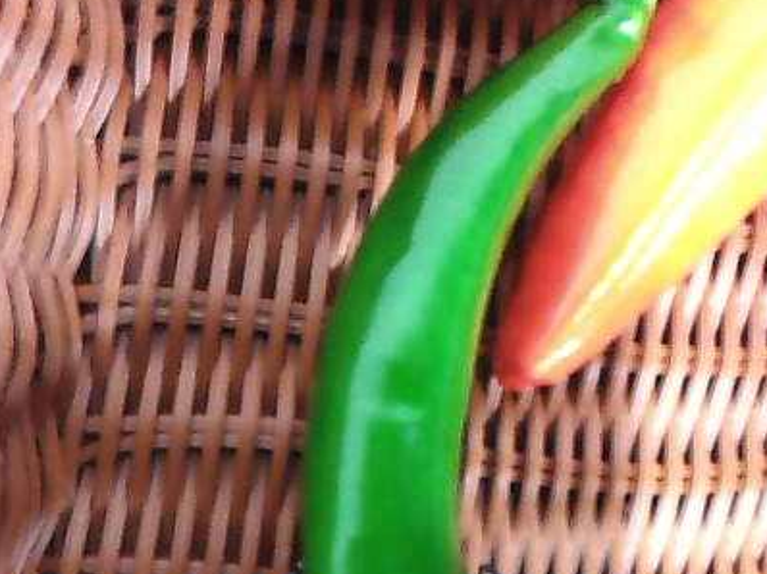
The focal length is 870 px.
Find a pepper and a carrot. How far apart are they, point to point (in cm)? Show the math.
Pepper: pixel (394, 536), depth: about 10.2 cm
Carrot: pixel (708, 130), depth: about 12.6 cm
Offset in the image plane: about 7.1 cm
Depth offset = 12.6 - 10.2 = 2.4 cm
Straight-line distance = sqrt(offset in the image plane^2 + depth offset^2) = sqrt(7.1^2 + 2.4^2) = 7.5 cm
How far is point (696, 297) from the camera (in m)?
0.163
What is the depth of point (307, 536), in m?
0.106
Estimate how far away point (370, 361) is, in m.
0.105
